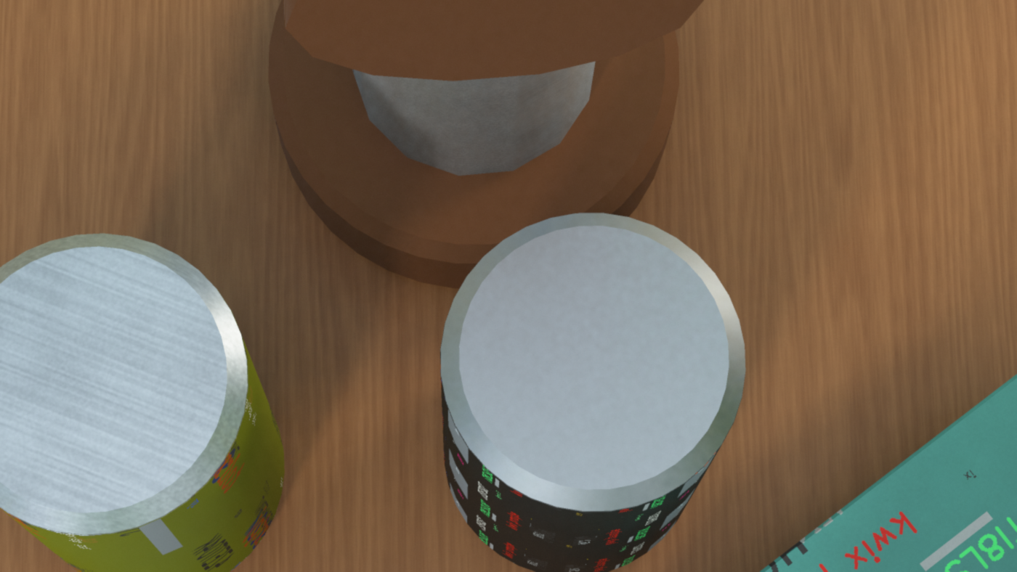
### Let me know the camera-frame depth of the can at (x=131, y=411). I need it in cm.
52.4

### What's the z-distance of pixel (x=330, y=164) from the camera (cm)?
62.8

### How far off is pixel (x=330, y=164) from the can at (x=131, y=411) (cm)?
12.4

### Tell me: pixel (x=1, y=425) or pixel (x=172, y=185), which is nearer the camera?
pixel (x=1, y=425)

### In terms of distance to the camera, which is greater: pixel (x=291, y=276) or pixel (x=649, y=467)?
pixel (x=291, y=276)

